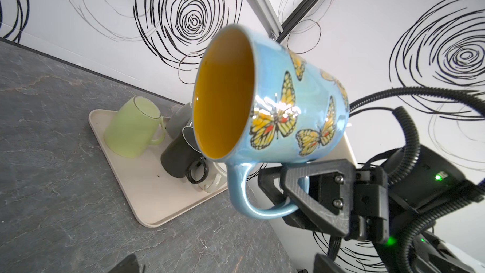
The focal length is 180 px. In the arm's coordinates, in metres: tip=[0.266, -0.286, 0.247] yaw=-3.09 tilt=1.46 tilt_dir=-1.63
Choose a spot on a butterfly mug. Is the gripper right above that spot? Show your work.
Butterfly mug: pixel (277, 104)
Where the gripper would land: below the image
Offset right in the image: about -0.020 m
Offset up in the image: about 0.054 m
Image right, in the arm's axes = (cos(yaw), sin(yaw)) = (cos(-3.09), sin(-3.09)) = (-0.999, -0.052)
Image up, in the arm's axes = (-sin(yaw), cos(yaw)) = (0.052, -0.999)
Move = offset right * image right + offset up * image up = -0.020 * (-0.999, -0.052) + 0.054 * (0.052, -0.999) = (0.023, -0.053) m
Goal = tip + move = (0.266, -0.286) + (0.023, -0.053) = (0.289, -0.339) m
Length of the move = sqrt(0.023^2 + (-0.053)^2) = 0.058 m
Lined up (within 0.02 m)? 0.058 >= 0.02, so no
